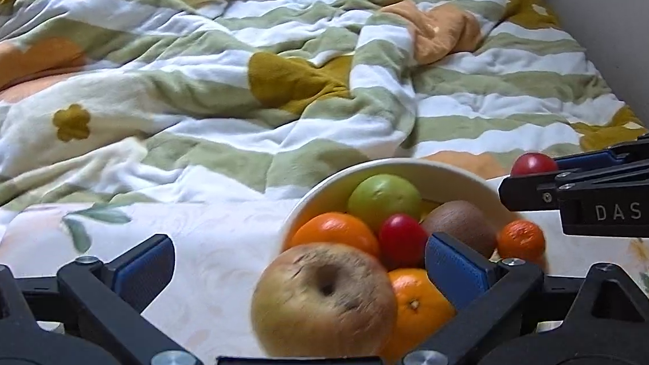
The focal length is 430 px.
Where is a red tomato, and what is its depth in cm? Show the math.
Location: (403, 239)
Edge pixels: (402, 213), (404, 267)
Span in pixels = √((404 − 402)² + (267 − 213)²) = 54 px
Actual span ≈ 3.2 cm
Depth = focal length × actual span / span in pixels = 430 × 3.2 / 54 = 25.5 cm
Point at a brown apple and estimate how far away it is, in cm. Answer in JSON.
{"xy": [323, 298], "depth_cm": 18.0}
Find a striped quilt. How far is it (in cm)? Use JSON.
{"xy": [215, 69], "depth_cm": 66.7}
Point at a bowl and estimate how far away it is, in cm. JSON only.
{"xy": [441, 182], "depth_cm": 31.0}
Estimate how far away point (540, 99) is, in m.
0.702
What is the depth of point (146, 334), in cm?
6.8
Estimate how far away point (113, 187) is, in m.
0.560
